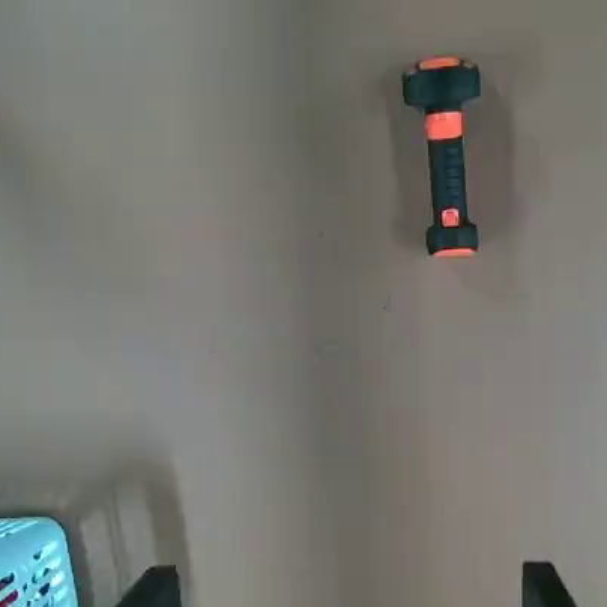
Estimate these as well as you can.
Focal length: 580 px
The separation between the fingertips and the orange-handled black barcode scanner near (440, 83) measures forty-four centimetres.
